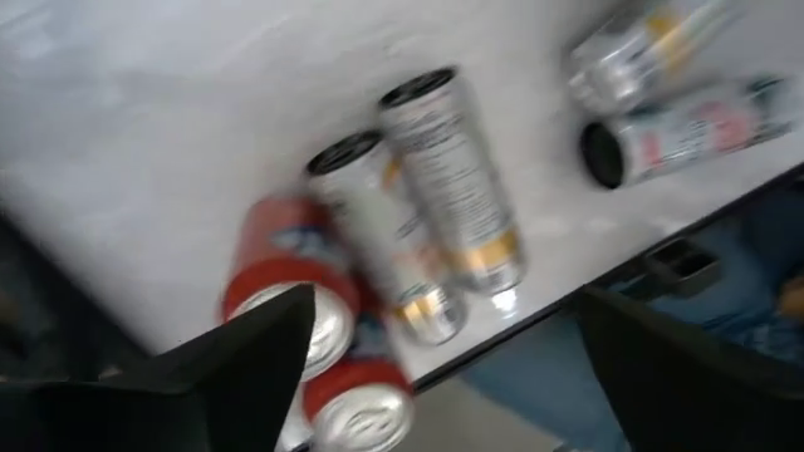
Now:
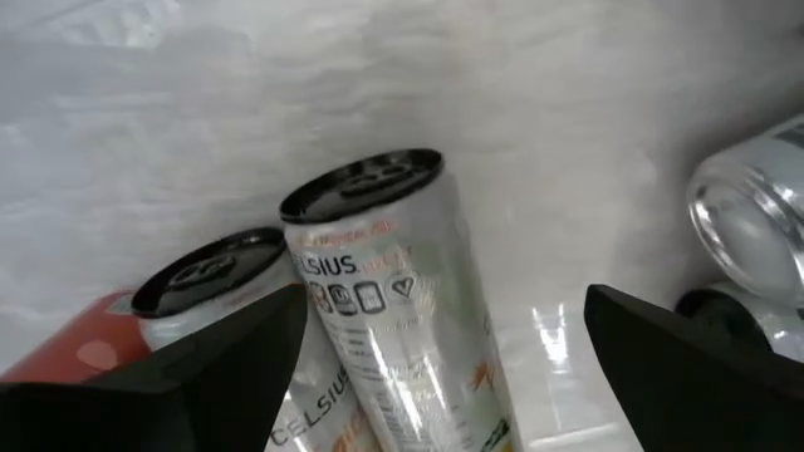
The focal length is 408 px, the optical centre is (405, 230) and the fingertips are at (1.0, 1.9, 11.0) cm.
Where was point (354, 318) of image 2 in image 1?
[433, 148]
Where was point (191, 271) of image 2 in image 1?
[330, 157]
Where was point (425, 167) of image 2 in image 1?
[444, 75]
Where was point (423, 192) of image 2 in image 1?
[450, 82]
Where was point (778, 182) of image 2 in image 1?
[604, 53]
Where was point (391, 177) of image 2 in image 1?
[432, 80]
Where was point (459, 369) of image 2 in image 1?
[483, 171]
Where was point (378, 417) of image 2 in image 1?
[446, 210]
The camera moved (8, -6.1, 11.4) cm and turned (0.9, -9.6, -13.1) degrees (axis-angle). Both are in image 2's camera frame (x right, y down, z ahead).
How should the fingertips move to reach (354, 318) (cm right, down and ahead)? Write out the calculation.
Same point in image 1: (433, 148)
Lens distortion: small
With the camera's turn undone = (433, 148) rotated by (-0.9, 9.6, 13.1) degrees = (520, 169)
Disparity in x = 520 - 354 = 166 px
Pixels from centre = 520 - 405 = 115 px
Depth = (focal length * move right - pixels from centre * move ahead) / disparity = (408 * 8 - 115 * 11.4) / 166 = (3264 - 1311) / 166 = 1953 / 166 = 11.8 cm
Right of the camera = (x - centre x) * depth / focal length = (354 - 405) * 11.8 / 408 = -1.5 cm
Down from the camera = (y - centre y) * depth / focal length = (318 - 230) * 11.8 / 408 = 2.5 cm
Offset = (right, down, depth) - fingertips = (-1.5, 2.5, 11.8) - (1.0, 1.9, 11.0) = (-2.5, 0.6, 0.8) cm
Between the fingers? maybe
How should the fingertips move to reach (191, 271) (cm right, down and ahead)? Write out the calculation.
Same point in image 1: (330, 157)
Lens distortion: small
With the camera's turn undone = (330, 157) rotated by (-0.9, 9.6, 13.1) degrees = (416, 157)
Disparity in x = 416 - 191 = 225 px
Pixels from centre = 416 - 405 = 11 px
Depth = (focal length * move right - pixels from centre * move ahead) / disparity = (408 * 8 - 11 * 11.4) / 225 = (3264 - 125.4) / 225 = 3138.6 / 225 = 13.9 cm
Right of the camera = (x - centre x) * depth / focal length = (191 - 405) * 13.9 / 408 = -7.3 cm
Down from the camera = (y - centre y) * depth / focal length = (271 - 230) * 13.9 / 408 = 1.4 cm
Offset = (right, down, depth) - fingertips = (-7.3, 1.4, 13.9) - (1.0, 1.9, 11.0) = (-8.3, -0.5, 2.9) cm
Between the fingers? no
